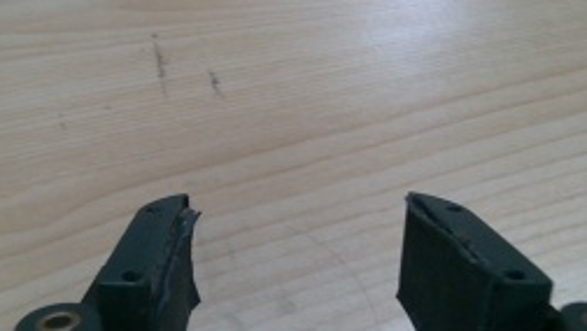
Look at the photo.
the spot at pixel (x=57, y=103) depth: 8.0 in
nearer the camera, the spot at pixel (x=1, y=299) or the spot at pixel (x=515, y=52): the spot at pixel (x=1, y=299)
3D dist the spot at pixel (x=57, y=103) to the spot at pixel (x=73, y=313): 6.2 in
